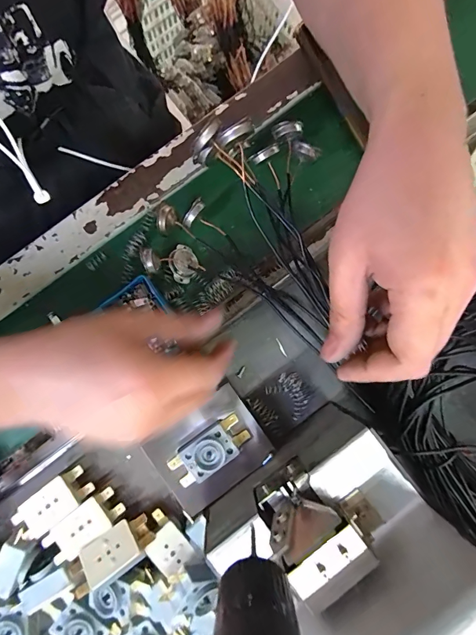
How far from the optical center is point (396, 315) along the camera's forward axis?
17.3 centimetres

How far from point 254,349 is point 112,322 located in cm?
12.8

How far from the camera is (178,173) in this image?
0.336 metres

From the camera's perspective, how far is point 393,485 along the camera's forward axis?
223 millimetres

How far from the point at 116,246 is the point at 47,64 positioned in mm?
139

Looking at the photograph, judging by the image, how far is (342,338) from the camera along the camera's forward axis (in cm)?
20.0

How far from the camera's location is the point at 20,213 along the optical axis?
0.321 metres

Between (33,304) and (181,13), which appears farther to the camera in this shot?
(181,13)

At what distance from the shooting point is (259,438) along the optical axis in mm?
274

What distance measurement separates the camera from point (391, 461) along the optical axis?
222mm

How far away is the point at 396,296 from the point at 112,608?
0.285 m

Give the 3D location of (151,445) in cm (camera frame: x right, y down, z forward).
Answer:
(-6.4, 9.5, 27.2)

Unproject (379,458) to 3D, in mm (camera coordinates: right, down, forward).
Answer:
(86, 86, 222)

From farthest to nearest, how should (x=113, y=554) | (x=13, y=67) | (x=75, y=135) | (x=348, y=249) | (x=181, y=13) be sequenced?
(x=181, y=13) > (x=75, y=135) > (x=113, y=554) > (x=13, y=67) > (x=348, y=249)

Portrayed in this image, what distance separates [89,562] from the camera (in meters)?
0.257

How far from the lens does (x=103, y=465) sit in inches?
11.56

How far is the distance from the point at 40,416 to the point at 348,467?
18.3cm

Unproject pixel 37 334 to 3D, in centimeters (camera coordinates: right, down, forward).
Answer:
(-11.3, 0.9, 20.6)

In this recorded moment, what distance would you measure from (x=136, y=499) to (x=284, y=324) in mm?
182

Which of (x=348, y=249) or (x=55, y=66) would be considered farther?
(x=55, y=66)

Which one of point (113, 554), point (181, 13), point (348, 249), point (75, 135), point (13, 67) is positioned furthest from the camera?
point (181, 13)

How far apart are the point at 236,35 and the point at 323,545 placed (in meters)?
0.951

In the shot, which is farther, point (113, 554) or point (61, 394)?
point (113, 554)
